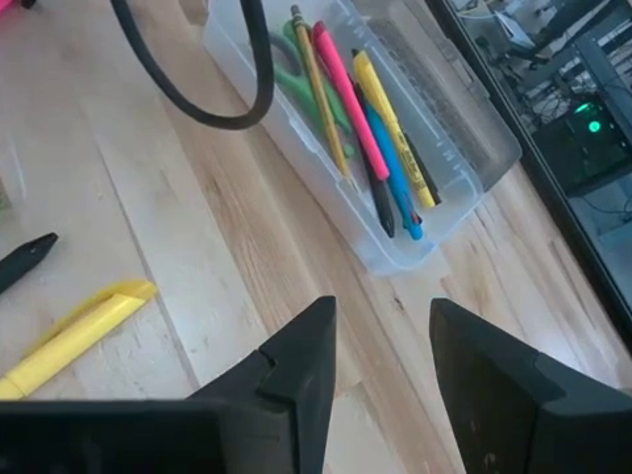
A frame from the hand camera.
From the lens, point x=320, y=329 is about 3.3 inches away.
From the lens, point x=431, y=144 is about 13.7 inches away.
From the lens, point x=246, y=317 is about 9.1 inches away.
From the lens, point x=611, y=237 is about 109.4 inches away.
